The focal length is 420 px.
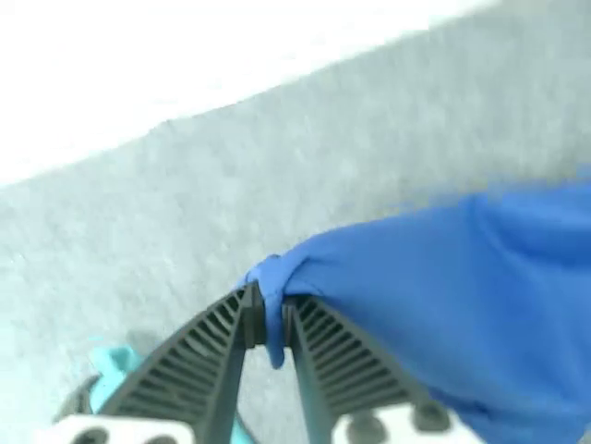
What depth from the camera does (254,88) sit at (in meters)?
0.467

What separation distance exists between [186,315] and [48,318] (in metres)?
0.144

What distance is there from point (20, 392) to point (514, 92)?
21.39 inches

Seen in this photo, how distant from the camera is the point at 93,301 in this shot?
0.406 metres

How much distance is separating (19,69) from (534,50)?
49.0cm

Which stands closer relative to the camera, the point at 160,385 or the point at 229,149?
the point at 160,385

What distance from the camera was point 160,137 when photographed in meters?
0.471

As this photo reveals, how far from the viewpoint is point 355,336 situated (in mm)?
104

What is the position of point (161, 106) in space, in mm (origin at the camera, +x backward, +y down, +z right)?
(-458, -127, -147)

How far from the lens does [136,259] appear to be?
1.361ft

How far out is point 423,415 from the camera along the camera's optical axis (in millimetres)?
76

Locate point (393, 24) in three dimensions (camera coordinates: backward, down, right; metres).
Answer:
(-0.442, -0.209, 0.104)

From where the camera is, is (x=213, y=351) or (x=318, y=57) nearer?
(x=213, y=351)

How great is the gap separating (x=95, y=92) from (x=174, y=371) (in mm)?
406

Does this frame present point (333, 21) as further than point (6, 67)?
Yes

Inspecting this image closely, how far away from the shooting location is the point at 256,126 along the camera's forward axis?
1.484ft

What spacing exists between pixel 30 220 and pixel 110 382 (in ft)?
0.791

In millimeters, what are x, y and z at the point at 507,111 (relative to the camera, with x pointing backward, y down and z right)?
(-397, -105, 201)

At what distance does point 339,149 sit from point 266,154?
0.076 m

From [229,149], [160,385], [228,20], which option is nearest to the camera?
[160,385]

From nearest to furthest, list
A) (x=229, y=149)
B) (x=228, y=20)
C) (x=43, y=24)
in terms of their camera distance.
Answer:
(x=43, y=24), (x=228, y=20), (x=229, y=149)

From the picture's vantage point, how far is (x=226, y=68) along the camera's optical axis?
1.441ft

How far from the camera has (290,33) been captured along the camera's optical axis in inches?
16.59
